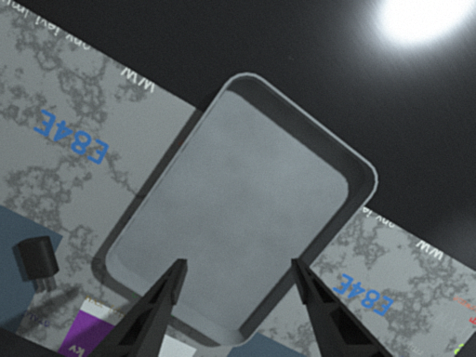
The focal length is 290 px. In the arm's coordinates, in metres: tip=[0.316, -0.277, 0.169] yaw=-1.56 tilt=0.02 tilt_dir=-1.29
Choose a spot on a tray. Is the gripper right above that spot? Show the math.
Tray: pixel (243, 209)
Spot straight below the gripper: (236, 205)
Offset right in the picture ≈ 0.007 m
Offset up in the picture ≈ -0.004 m
Picture right, in the arm's axes = (cos(yaw), sin(yaw)) = (cos(-1.56), sin(-1.56)) = (0.011, -1.000)
Picture up, in the arm's axes = (-sin(yaw), cos(yaw)) = (1.000, 0.011)
Move = offset right × picture right + offset up × picture up = 0.007 × (0.011, -1.000) + (-0.004) × (1.000, 0.011) = (-0.004, -0.007) m
New position = tip + move = (0.316, -0.277) + (-0.004, -0.007) = (0.312, -0.284) m
Distance to move = √((-0.004)² + (-0.007)²) = 0.008 m
Lined up (within 0.02 m)? 0.008 < 0.02, so yes
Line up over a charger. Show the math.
Charger: pixel (39, 260)
Spot straight below the gripper: (236, 205)
Offset right in the picture ≈ -0.199 m
Offset up in the picture ≈ -0.052 m
Picture right, in the arm's axes = (cos(yaw), sin(yaw)) = (cos(-1.56), sin(-1.56)) = (0.011, -1.000)
Picture up, in the arm's axes = (-sin(yaw), cos(yaw)) = (1.000, 0.011)
Move = offset right × picture right + offset up × picture up = -0.199 × (0.011, -1.000) + (-0.052) × (1.000, 0.011) = (-0.054, 0.198) m
New position = tip + move = (0.316, -0.277) + (-0.054, 0.198) = (0.262, -0.079) m
Distance to move = √((-0.054)² + 0.198²) = 0.205 m
Lined up to begin with (within 0.02 m)? 0.205 ≥ 0.02, so no
